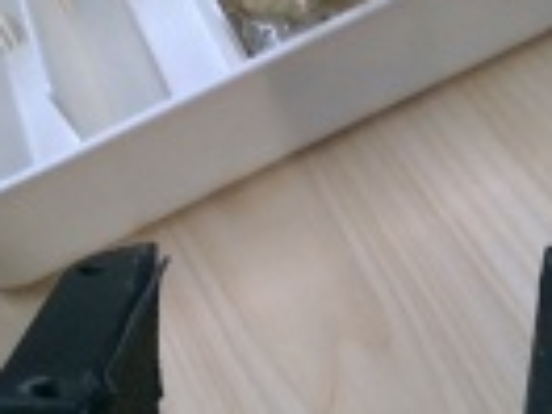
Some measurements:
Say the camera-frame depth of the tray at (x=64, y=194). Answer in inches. roughly 9.8 in
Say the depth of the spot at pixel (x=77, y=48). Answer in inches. roughly 13.4 in
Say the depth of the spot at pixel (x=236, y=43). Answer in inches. roughly 9.7 in
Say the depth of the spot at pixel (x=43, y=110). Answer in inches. roughly 13.2 in
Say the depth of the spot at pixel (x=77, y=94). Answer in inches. roughly 11.6 in
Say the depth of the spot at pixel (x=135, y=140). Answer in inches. roughly 9.6 in
